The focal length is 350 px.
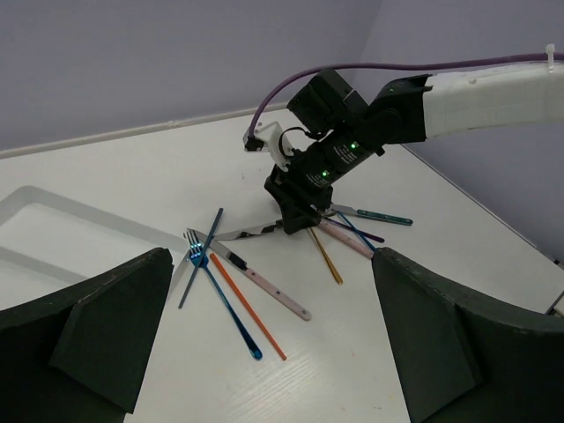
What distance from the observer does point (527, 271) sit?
657 mm

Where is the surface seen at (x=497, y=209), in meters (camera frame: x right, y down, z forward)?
(0.498, -0.017, 0.800)

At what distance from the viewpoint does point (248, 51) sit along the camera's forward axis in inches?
29.84

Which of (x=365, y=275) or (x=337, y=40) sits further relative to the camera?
(x=337, y=40)

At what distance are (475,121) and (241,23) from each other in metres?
0.54

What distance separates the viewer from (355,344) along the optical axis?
1.564 ft

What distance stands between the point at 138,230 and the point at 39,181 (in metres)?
0.20

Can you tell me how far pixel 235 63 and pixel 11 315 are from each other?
77.3cm

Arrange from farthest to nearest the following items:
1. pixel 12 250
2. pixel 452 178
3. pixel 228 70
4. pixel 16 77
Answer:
pixel 452 178, pixel 228 70, pixel 16 77, pixel 12 250

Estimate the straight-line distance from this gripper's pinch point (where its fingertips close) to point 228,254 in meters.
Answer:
0.39

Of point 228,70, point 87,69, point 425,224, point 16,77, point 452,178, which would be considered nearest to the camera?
point 16,77

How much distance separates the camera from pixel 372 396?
43.2cm

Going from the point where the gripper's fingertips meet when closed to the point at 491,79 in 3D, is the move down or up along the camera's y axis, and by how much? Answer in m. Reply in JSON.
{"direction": "up", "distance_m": 0.148}

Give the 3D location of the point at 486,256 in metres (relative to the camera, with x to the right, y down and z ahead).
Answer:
(0.390, 0.078, 0.661)

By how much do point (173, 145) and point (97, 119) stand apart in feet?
0.50

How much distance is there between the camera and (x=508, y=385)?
0.06m

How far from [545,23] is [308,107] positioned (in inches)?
21.60

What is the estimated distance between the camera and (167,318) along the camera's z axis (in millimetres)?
442

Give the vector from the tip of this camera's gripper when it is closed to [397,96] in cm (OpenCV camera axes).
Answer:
(12.8, -14.6, 22.3)

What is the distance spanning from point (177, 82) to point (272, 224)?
37.5 cm

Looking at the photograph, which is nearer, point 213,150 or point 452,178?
point 213,150

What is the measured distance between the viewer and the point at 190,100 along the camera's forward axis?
760mm

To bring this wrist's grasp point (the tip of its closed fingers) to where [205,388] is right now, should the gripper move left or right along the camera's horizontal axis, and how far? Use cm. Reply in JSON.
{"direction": "left", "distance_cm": 8.5}

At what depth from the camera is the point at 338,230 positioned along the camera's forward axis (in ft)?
2.01

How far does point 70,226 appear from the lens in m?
0.50

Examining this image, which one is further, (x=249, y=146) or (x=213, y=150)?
(x=213, y=150)

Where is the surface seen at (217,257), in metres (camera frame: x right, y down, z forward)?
(-0.102, 0.062, 0.523)
